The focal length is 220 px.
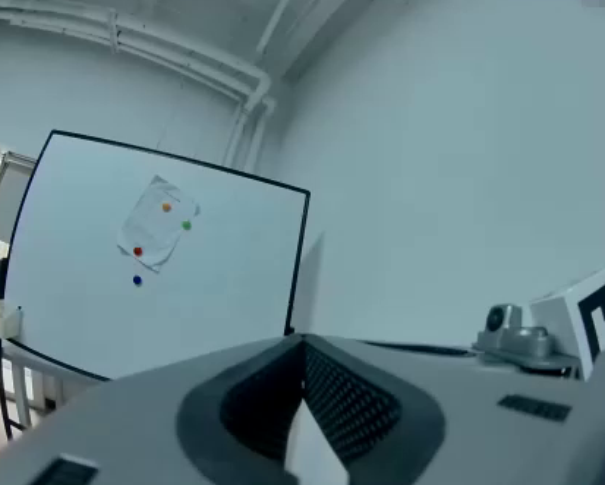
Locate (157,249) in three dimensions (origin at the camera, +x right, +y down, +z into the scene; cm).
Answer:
(-51.7, 3.3, 70.8)

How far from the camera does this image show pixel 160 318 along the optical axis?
26.99 inches

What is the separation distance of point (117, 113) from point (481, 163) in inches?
88.16

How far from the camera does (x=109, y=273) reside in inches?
25.03

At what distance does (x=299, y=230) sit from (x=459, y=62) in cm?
95.5

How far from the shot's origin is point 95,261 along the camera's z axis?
0.620 metres

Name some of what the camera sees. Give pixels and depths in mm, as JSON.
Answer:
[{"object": "green magnet", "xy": [186, 224], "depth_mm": 754}, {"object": "orange magnet", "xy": [166, 204], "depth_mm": 732}, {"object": "red magnet", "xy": [136, 252], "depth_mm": 679}, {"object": "blue magnet", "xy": [136, 282], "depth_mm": 671}]

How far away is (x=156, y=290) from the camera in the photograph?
0.692 meters

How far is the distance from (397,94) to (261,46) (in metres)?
1.235

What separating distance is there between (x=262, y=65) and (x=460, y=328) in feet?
8.286

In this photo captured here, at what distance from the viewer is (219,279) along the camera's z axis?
77.6 centimetres

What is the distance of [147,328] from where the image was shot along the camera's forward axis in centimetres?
66.4

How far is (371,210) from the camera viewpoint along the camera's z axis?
2.932 feet

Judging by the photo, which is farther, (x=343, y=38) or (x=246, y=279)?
(x=343, y=38)

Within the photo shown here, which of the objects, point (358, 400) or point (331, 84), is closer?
point (358, 400)

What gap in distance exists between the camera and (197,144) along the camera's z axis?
4.997 feet

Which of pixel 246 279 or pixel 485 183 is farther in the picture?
pixel 246 279

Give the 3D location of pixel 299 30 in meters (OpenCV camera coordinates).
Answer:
(-0.020, -1.838, 1.435)
